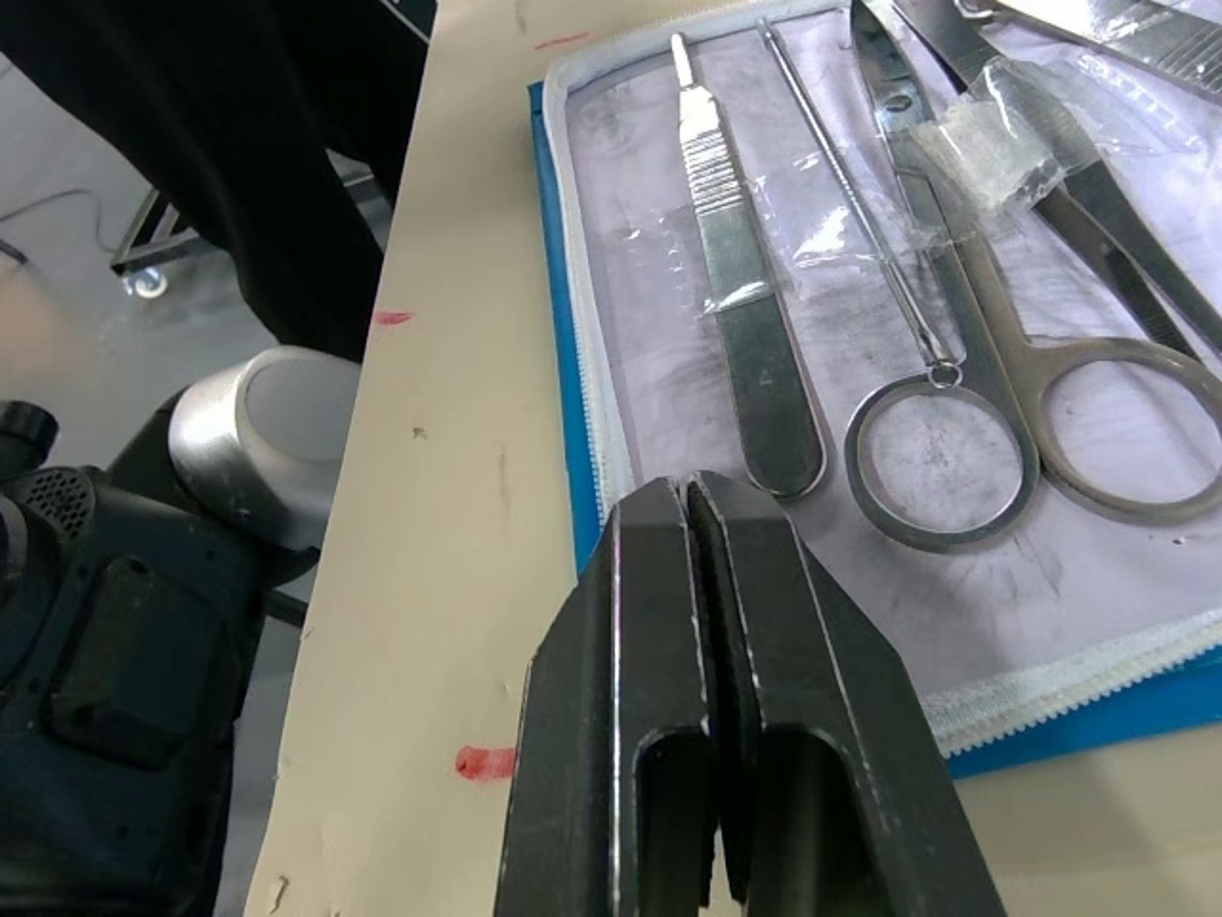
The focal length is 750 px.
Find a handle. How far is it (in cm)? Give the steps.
Pixel: (778, 430)
Edge pixels: (736, 408), (804, 389)
Apparent span = √((804 − 736)² + (408 − 389)²) = 71 px
Real span ≈ 1.0 cm
Distance from the camera = focal length × real span / apparent span = 750 × 1.0 / 71 = 10.6 cm
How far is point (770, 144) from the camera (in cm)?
14.5
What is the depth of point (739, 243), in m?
0.13
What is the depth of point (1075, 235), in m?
0.11
